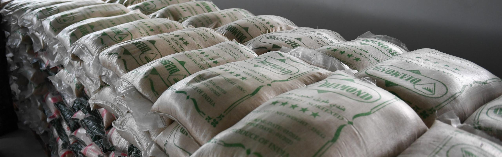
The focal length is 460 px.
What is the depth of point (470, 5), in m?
2.54
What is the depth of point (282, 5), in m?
3.83
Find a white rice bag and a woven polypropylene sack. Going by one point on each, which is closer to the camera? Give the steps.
White rice bag: at (255, 27), depth ≈ 280.8 cm
Woven polypropylene sack: at (233, 92), depth ≈ 182.3 cm
Depths: 182.3 < 280.8
Answer: woven polypropylene sack
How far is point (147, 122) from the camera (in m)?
1.99
